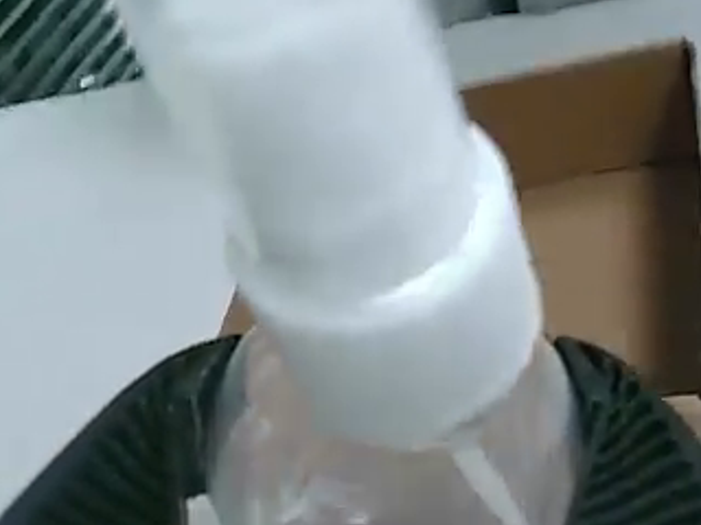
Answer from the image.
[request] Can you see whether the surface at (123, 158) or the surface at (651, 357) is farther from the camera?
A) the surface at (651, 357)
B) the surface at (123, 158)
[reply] B
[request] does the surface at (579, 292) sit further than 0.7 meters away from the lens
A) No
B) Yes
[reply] A
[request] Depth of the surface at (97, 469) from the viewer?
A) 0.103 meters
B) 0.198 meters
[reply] A
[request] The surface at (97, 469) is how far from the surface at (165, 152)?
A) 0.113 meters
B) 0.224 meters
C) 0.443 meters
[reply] C
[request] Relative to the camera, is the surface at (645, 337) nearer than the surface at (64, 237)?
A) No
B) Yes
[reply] B
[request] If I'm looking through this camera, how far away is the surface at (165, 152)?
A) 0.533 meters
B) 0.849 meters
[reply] A
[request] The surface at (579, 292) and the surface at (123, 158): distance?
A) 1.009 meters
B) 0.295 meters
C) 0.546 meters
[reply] B
